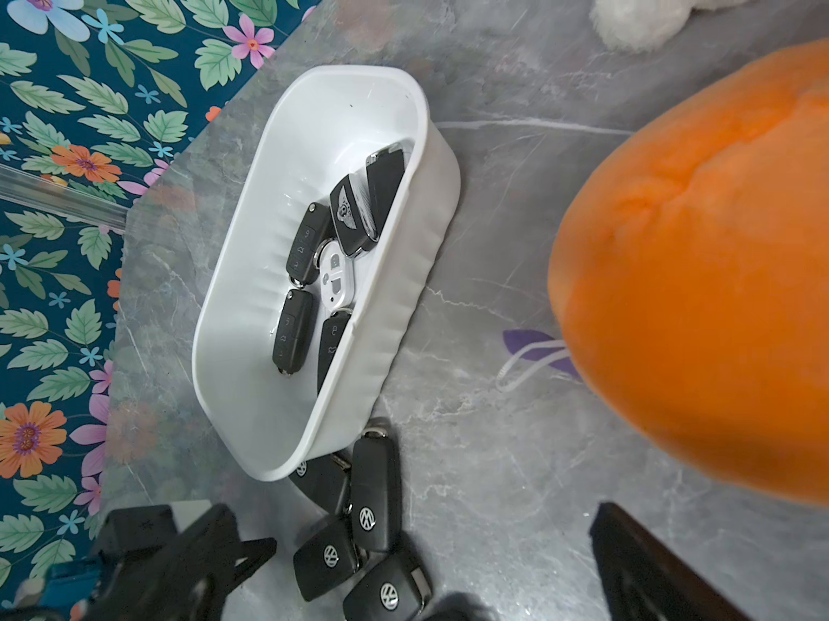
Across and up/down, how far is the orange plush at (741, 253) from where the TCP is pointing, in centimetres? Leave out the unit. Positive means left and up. -7.5, 6.3
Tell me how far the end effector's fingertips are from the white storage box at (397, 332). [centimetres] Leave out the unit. 15.1
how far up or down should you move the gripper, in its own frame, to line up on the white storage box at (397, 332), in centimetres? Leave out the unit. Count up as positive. -2.8
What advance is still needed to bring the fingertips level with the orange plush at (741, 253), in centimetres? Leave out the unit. 1.6
